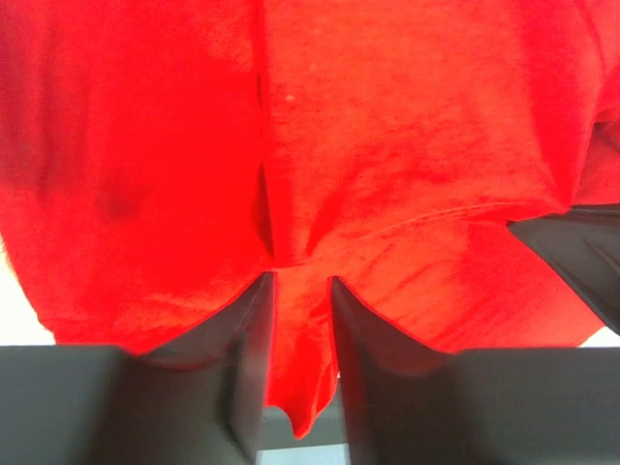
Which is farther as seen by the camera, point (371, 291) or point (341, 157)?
point (371, 291)

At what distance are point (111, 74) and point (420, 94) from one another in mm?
112

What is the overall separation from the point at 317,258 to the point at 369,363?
13.2 cm

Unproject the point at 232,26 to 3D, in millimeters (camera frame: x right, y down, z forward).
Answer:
(-21, -65, 116)

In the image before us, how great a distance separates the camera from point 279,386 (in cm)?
28.5

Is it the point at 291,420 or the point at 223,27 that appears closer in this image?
the point at 223,27

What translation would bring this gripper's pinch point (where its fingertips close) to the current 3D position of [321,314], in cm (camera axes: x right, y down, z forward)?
(1.3, 3.2, 9.2)

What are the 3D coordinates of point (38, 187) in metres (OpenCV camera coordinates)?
(-0.092, -0.017, 0.130)

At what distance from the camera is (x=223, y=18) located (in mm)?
115

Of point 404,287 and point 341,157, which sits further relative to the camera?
point 404,287

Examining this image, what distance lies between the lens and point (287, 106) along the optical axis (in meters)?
0.14

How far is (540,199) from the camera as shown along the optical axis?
0.20m

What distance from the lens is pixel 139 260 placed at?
15.9 centimetres

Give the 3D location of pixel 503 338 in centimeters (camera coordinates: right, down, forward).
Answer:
(19.2, 9.8, 36.0)

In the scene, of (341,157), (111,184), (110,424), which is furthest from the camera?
(341,157)

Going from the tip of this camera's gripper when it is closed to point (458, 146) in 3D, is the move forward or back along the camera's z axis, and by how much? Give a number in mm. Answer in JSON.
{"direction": "forward", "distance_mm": 22}

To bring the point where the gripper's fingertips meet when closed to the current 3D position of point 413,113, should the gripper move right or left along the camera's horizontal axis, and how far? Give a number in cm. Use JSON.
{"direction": "right", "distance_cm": 4.7}

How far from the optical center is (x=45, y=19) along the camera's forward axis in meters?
0.10

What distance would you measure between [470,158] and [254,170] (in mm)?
101

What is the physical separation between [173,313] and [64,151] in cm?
9.2

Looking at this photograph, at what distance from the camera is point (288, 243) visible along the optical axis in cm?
17.6

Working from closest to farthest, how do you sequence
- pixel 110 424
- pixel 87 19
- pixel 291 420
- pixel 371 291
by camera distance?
pixel 110 424 < pixel 87 19 < pixel 371 291 < pixel 291 420

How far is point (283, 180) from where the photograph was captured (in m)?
0.16

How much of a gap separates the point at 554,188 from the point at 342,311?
15.6cm

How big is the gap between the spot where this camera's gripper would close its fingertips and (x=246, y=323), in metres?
0.06

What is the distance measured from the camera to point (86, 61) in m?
0.11

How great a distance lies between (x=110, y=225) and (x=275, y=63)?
86mm
